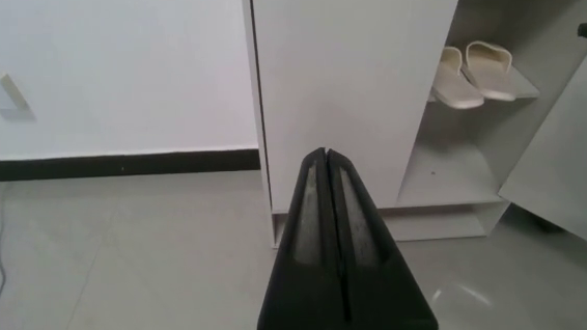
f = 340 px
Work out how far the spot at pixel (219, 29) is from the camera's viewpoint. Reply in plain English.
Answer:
About 73.9 cm from the camera.
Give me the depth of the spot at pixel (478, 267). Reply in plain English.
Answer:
Looks like 81.1 cm.
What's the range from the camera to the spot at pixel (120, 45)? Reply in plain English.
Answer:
Around 75.1 cm.
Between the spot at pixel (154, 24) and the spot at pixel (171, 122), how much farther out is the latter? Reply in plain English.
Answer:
It's 16.3 cm farther away.
